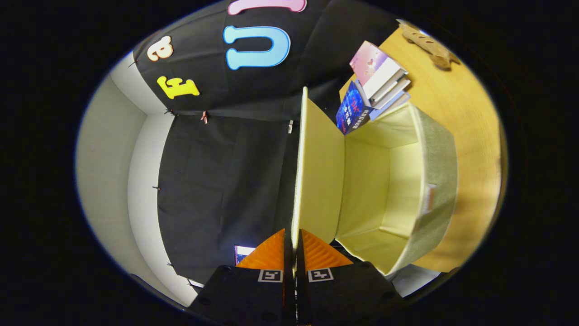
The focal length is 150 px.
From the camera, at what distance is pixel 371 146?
1.060 feet

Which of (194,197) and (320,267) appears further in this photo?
(194,197)

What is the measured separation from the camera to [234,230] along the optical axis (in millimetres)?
944

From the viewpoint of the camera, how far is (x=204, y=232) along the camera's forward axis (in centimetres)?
88.6

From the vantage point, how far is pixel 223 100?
0.848 m

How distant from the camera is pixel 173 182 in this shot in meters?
0.876

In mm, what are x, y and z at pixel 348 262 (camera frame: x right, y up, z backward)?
(38, -73, -77)

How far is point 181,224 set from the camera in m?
0.842

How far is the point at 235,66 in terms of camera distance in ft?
1.764

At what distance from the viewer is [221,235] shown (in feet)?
3.004

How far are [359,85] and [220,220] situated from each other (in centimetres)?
121.1

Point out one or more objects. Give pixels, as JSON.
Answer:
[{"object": "lid", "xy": [319, 167]}, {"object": "box", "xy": [434, 180]}, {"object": "desk", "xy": [470, 113]}]

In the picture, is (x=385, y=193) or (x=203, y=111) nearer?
(x=385, y=193)

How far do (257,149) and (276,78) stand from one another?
22.59 inches

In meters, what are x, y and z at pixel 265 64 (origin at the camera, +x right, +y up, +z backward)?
(-0.138, 0.597, -0.553)

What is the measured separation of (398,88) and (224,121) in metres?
1.124

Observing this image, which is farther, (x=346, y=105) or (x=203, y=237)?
(x=203, y=237)

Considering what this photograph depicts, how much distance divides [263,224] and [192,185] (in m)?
0.626
